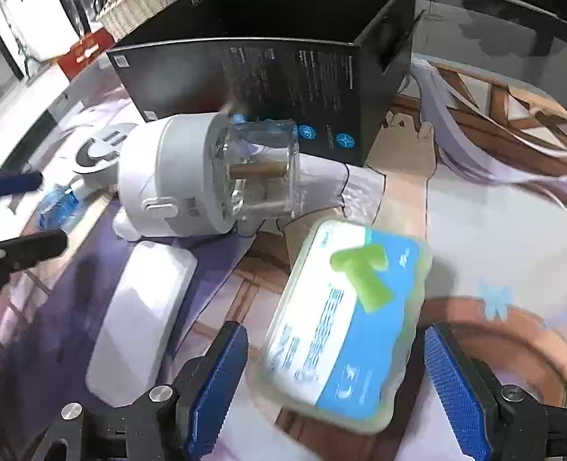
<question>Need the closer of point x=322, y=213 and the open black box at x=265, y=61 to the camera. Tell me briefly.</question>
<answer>Looks like the open black box at x=265, y=61.</answer>
